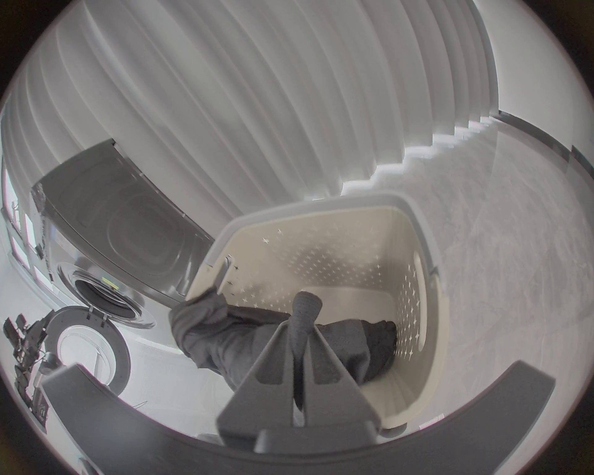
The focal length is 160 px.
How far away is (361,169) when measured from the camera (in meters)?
0.71

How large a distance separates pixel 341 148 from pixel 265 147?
335 mm

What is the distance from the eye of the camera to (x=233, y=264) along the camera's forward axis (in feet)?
1.18

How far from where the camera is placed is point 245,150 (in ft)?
1.89

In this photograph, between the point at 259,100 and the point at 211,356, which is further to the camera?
the point at 259,100

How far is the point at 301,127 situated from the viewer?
53.0 cm

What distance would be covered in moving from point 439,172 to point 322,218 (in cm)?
74.8

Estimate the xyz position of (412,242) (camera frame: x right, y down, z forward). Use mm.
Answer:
(145, 7, 175)

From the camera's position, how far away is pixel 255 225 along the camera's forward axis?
0.35m

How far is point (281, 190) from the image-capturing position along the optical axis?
0.71 meters

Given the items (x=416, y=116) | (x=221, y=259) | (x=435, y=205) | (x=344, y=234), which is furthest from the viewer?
(x=416, y=116)

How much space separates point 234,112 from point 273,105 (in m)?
0.15

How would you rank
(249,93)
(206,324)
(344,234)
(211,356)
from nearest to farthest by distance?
(211,356)
(206,324)
(344,234)
(249,93)

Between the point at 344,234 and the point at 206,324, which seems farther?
the point at 344,234

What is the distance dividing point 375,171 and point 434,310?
32.10 inches

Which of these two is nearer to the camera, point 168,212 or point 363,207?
point 363,207

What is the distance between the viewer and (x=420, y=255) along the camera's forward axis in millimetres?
154

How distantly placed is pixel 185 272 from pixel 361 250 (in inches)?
22.72

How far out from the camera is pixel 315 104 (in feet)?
1.69

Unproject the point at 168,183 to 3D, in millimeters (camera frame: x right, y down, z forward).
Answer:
(-534, -223, 538)

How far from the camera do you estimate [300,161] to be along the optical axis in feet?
2.14

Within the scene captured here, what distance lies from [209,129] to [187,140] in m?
0.10

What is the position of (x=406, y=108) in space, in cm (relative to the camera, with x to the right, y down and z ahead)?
(52.9, -63.1, 55.3)
